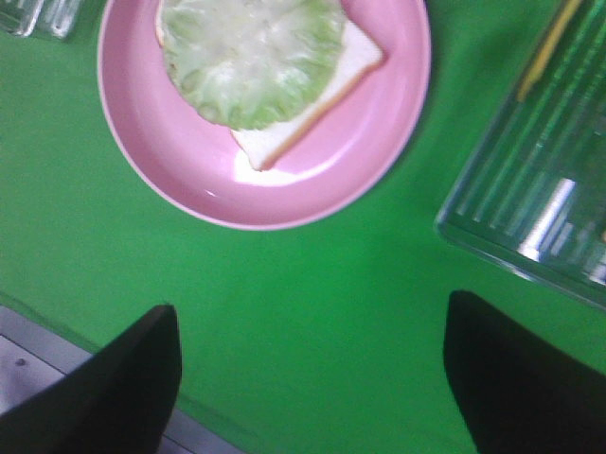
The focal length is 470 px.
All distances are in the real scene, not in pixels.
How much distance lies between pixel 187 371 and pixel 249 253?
0.104 meters

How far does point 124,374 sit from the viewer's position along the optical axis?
3.43 inches

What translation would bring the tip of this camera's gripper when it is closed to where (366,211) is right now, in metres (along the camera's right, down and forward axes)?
(0.043, -0.030, 0.202)

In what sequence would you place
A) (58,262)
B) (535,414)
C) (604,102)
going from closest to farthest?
(535,414) → (604,102) → (58,262)

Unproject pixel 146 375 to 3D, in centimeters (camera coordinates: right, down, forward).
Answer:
(-3.2, 3.4, 9.7)

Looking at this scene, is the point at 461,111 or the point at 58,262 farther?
the point at 58,262

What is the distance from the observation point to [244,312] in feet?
1.127

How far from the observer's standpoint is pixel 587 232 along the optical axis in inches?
11.89

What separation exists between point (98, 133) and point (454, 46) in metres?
0.252

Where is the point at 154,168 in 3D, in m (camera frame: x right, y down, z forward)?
(-0.099, -0.028, 0.316)

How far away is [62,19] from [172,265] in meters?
0.190

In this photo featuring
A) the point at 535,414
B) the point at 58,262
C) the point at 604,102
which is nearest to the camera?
the point at 535,414

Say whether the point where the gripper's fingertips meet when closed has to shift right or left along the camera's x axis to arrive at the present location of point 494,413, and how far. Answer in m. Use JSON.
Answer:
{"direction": "right", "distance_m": 0.037}

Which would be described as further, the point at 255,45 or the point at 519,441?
the point at 255,45

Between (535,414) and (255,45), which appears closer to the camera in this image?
(535,414)

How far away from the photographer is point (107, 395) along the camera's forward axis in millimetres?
80

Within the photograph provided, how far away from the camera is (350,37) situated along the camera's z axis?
29.1 cm

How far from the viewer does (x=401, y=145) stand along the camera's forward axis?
0.285 m

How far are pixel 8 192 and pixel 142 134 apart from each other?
5.01 inches

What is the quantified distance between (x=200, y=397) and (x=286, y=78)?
24.0 centimetres

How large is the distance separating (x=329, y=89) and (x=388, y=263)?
123 millimetres

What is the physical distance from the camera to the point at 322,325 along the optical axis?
1.102ft

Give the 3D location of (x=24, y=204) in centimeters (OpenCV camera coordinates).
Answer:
(-21.0, -0.4, 36.1)

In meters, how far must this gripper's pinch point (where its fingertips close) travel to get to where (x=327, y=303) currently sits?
0.217

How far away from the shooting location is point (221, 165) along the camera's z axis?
329 millimetres

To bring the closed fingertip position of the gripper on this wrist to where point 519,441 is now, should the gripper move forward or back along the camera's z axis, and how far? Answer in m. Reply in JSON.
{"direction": "back", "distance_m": 0.036}

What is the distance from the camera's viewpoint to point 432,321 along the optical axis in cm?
32.4
